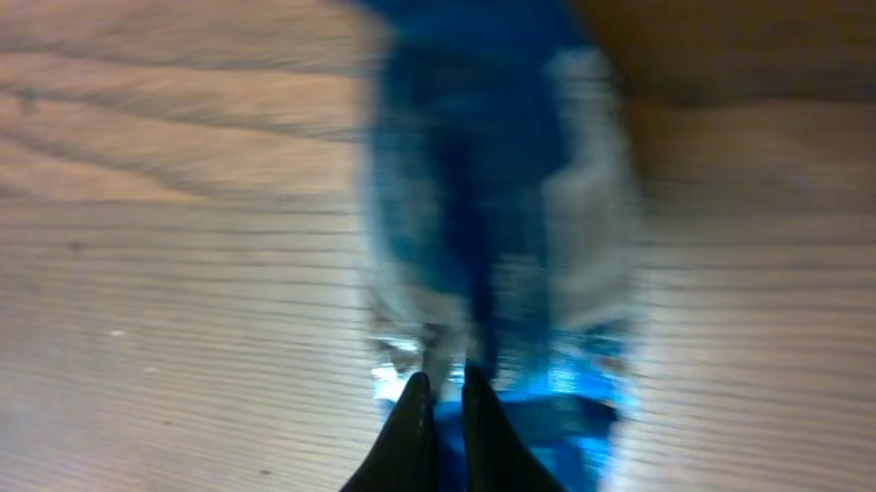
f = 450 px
**Question:** What's the approach distance from the fingertips to the blue packet? A rough figure will do. Write numbers in words.
**Answer:** Nineteen millimetres

**Question:** From the wrist camera's point of view, how high or low is the blue packet relative to the gripper's aim? A rough figure will do. Write numbers in words.
**Answer:** Twenty-three millimetres up

**Question:** Is the blue packet positioned to the left or right of the gripper in this frame?
**Answer:** Right

